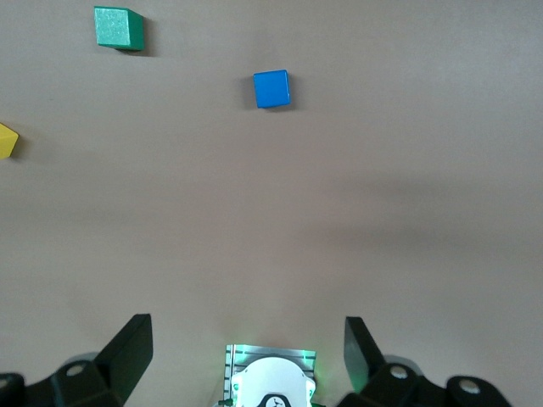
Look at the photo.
Left or right: which way must the jaws travel to line up with the blue cube?
Answer: right
Is it an upward or downward move in the gripper's image to point at the blue cube?
Answer: up
Given the gripper's current pointing direction, how far ahead of the fingertips is the blue cube, in millimetres?
Answer: 346 millimetres
